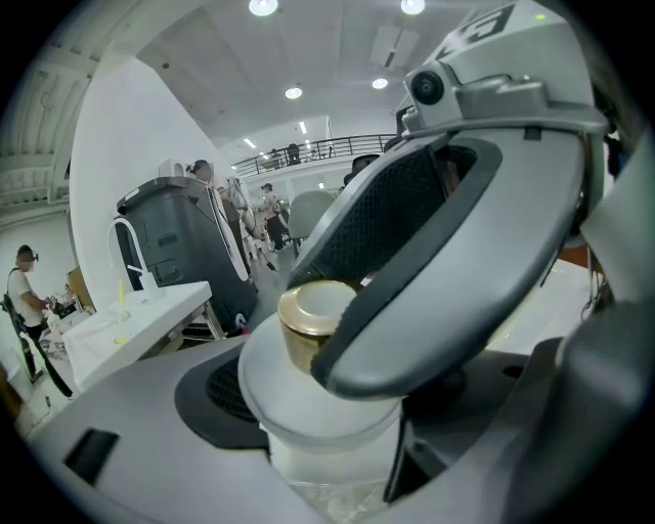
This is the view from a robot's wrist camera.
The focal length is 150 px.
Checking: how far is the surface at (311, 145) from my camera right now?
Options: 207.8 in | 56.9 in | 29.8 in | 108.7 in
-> 207.8 in
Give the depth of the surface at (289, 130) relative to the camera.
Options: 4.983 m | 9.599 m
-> 4.983 m
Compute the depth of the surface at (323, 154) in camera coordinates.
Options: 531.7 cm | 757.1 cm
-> 531.7 cm
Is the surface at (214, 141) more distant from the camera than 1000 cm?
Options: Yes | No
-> No
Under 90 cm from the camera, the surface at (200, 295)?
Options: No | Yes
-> Yes
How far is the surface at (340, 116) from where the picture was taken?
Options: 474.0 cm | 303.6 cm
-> 474.0 cm
